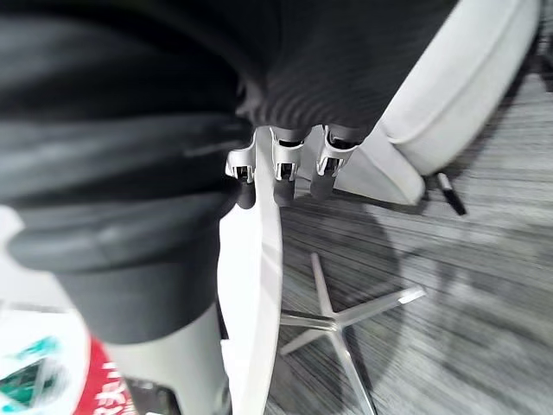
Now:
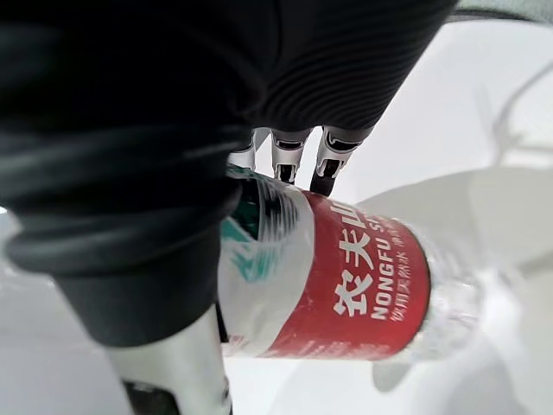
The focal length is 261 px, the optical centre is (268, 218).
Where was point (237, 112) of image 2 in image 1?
on the gripper
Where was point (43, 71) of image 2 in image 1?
on the gripper
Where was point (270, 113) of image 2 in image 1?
on the gripper
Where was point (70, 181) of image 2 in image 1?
on the gripper
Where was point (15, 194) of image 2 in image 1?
on the gripper
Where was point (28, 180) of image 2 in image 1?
on the gripper
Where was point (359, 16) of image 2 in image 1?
on the gripper
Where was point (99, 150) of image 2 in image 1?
on the gripper
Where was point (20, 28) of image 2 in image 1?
on the gripper
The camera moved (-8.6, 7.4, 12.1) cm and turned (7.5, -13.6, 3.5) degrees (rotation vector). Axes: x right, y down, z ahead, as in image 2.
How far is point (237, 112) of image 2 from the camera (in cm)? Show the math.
Same point in image 1: it moves with the camera, so can't triangulate
Depth by eye ≈ 5.3 cm
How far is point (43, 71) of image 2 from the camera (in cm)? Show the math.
Same point in image 1: it moves with the camera, so can't triangulate
Depth by eye ≈ 3.5 cm
